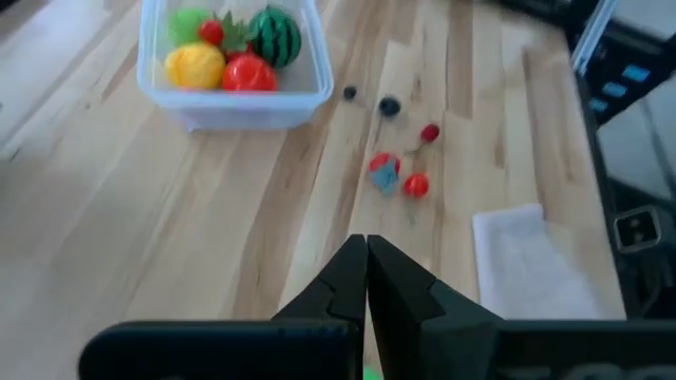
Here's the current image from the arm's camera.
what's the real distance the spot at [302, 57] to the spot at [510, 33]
Approximately 38.8 centimeters.
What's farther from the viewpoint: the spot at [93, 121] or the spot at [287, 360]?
The spot at [93, 121].
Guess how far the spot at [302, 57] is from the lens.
Approximately 40.6 centimeters.
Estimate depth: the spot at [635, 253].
Approximately 38.9 centimeters.
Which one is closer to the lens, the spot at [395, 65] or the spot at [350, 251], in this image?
The spot at [350, 251].
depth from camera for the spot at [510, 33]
Approximately 57.4 centimeters.
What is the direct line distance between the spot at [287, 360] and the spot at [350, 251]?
Approximately 5.7 centimeters.
